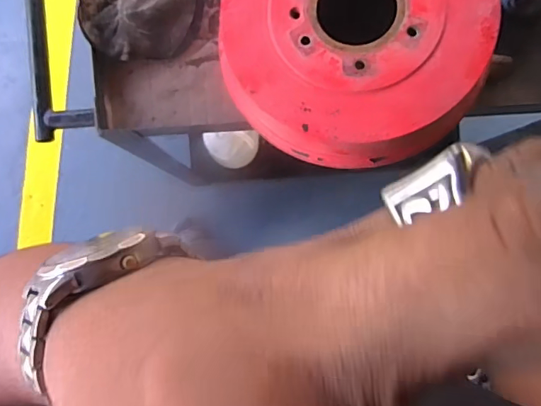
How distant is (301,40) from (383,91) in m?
0.113

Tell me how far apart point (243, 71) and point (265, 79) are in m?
0.028

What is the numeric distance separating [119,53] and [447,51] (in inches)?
16.40

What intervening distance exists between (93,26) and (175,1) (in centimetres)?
11.2

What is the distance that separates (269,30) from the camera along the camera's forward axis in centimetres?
55.1

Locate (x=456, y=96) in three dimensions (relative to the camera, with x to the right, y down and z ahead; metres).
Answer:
(0.204, -0.116, 0.510)

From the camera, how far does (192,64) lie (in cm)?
66.2

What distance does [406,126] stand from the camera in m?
0.513

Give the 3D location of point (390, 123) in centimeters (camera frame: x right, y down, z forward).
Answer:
(13.4, -8.7, 51.6)

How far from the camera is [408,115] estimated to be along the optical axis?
0.513 metres

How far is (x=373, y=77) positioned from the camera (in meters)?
0.525

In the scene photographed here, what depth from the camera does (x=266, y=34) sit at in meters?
0.551

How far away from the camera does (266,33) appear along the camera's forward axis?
0.551 meters

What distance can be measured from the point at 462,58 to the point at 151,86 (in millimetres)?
405

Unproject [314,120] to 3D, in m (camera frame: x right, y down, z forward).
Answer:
(0.051, -0.093, 0.527)

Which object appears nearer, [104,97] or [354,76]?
[354,76]

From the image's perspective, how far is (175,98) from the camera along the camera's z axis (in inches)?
26.04

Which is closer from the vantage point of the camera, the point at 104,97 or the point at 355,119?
the point at 355,119

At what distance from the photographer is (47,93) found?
65.7 cm

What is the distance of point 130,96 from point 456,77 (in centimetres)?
42.5
